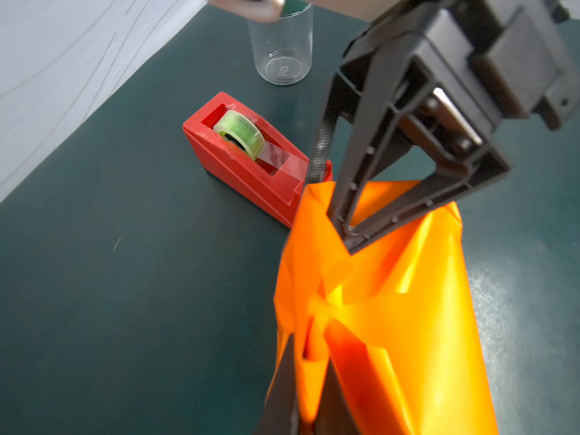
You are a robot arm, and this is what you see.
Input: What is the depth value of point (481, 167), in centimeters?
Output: 9
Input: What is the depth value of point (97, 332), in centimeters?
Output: 24
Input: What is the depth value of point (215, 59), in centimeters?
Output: 39
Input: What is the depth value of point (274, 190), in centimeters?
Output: 23
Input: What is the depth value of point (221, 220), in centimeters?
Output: 27
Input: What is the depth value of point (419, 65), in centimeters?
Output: 7
